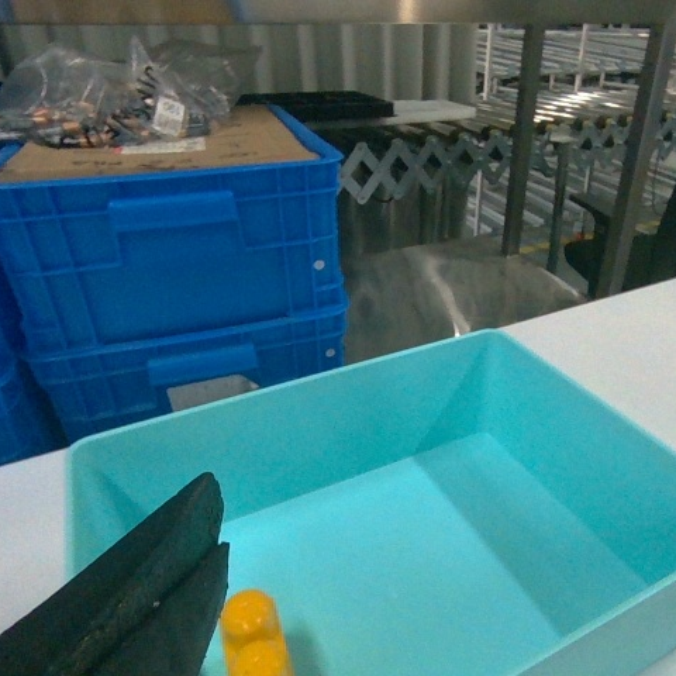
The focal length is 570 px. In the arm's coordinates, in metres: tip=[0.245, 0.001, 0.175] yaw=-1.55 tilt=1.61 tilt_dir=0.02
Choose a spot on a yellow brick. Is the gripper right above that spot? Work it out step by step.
Yellow brick: at (254, 634)
Where the gripper would land: below the picture
Offset right in the picture: about -0.088 m
Offset up in the picture: about 0.106 m
Picture right, in the arm's axes = (cos(yaw), sin(yaw)) = (cos(-1.55), sin(-1.55)) = (0.021, -1.000)
Picture up, in the arm's axes = (-sin(yaw), cos(yaw)) = (1.000, 0.021)
Move = offset right * picture right + offset up * picture up = -0.088 * (0.021, -1.000) + 0.106 * (1.000, 0.021) = (0.104, 0.090) m
Goal = tip + move = (0.245, 0.001) + (0.104, 0.090) = (0.349, 0.091) m
Distance to move = sqrt(0.104^2 + 0.090^2) = 0.138 m
Lined up (within 0.02 m)? 0.138 >= 0.02, so no
